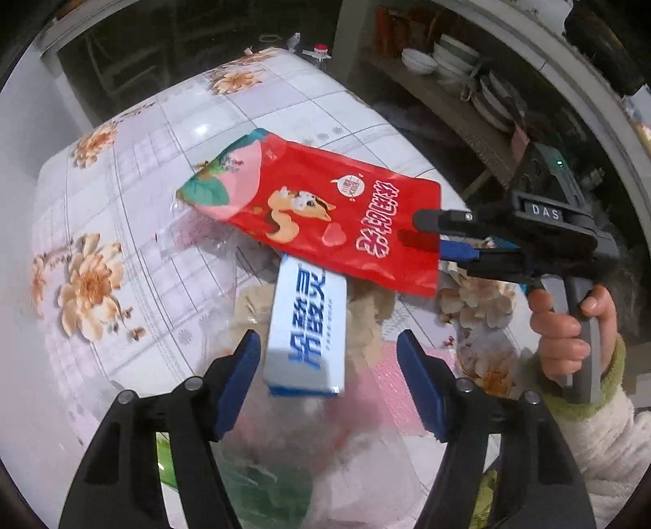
> Along the camera's depth axis, how much farther is the surface at (x=495, y=165) than the surface at (x=499, y=382)?
approximately 320 millimetres
> Depth estimate for the surface at (x=251, y=397), please.
approximately 190 millimetres
> i need the depth for the surface at (x=115, y=331)
approximately 184 millimetres
> How far from the camera would you say the surface at (x=327, y=179) is?
approximately 218 millimetres
> Checking: how far is the surface at (x=387, y=72) from my camera right now?
approximately 645 millimetres
> what is distance of the surface at (x=161, y=352) to the camera
approximately 190 millimetres
